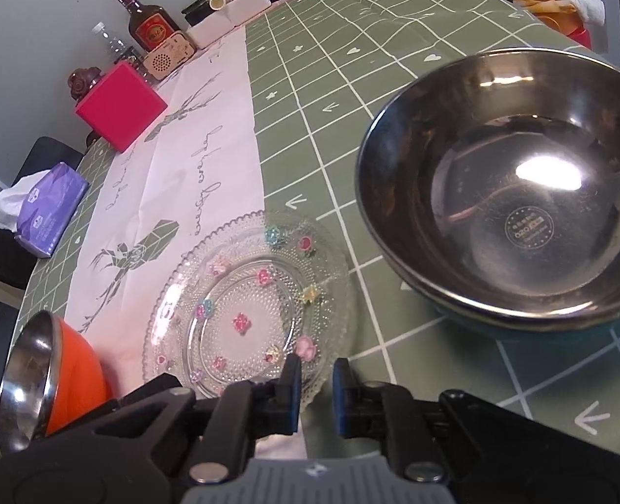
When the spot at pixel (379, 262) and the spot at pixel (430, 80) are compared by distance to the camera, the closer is the spot at pixel (430, 80).
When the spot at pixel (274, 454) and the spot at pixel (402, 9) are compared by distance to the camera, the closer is the spot at pixel (274, 454).
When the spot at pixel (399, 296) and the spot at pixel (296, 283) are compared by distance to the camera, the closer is the spot at pixel (399, 296).
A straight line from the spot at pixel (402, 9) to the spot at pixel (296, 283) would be 36.9 centimetres long.
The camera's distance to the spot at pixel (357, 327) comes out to 18.0 centimetres.
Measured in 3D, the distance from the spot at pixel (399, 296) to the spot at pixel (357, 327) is 2.6 centimetres.
